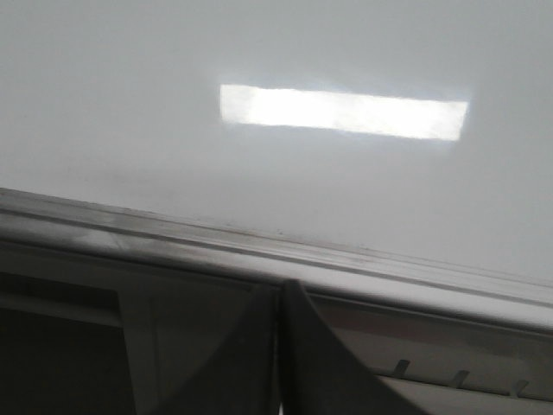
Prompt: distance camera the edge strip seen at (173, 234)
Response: 7.0 in

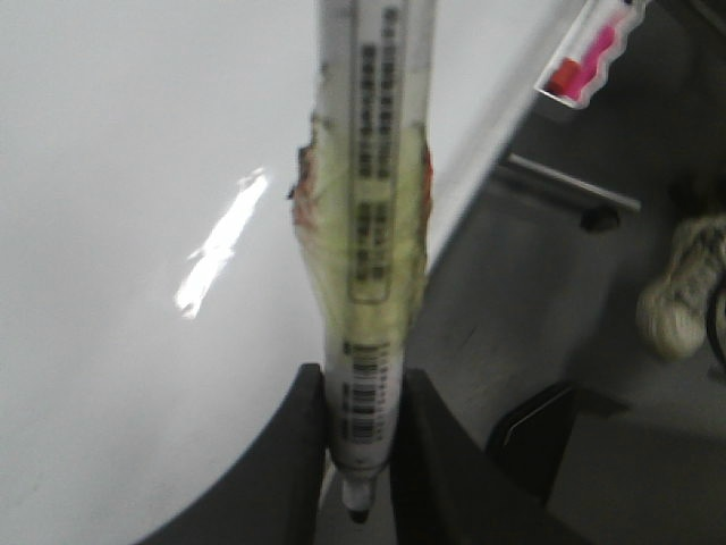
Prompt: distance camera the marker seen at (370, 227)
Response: 2.9 in

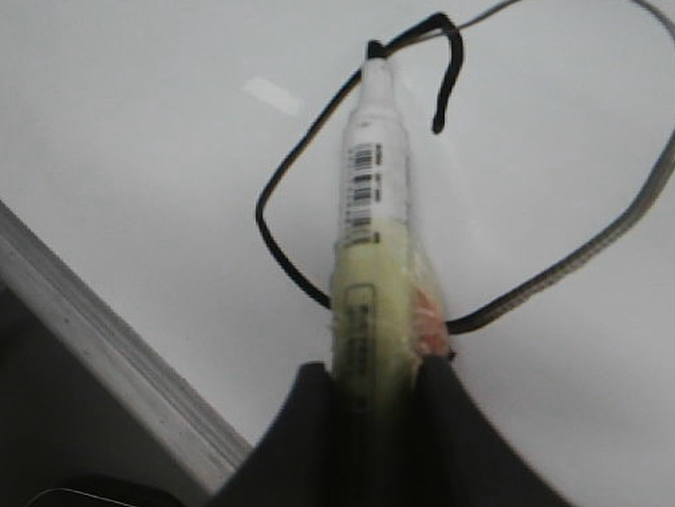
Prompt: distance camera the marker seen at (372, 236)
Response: 4.7 in

